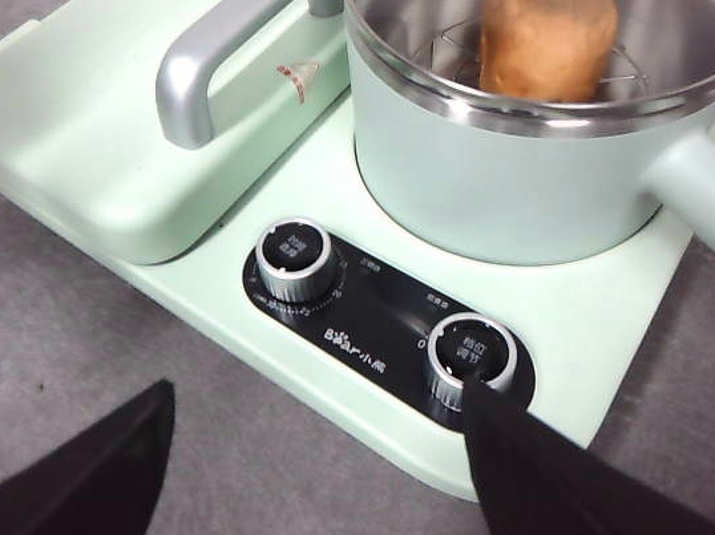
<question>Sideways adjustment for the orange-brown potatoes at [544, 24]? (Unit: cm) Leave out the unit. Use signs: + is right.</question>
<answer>8.9</answer>
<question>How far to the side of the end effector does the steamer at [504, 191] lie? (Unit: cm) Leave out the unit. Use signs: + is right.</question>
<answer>7.0</answer>
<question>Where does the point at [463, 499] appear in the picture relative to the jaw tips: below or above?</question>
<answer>below</answer>
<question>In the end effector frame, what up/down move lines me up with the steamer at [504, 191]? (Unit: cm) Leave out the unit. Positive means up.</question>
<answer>1.2</answer>
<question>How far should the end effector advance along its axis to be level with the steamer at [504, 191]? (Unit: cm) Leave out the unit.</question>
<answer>11.5</answer>
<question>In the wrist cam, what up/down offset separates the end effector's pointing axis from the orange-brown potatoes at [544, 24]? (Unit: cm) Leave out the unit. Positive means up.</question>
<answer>7.1</answer>
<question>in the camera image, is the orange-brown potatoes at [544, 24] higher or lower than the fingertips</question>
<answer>higher</answer>
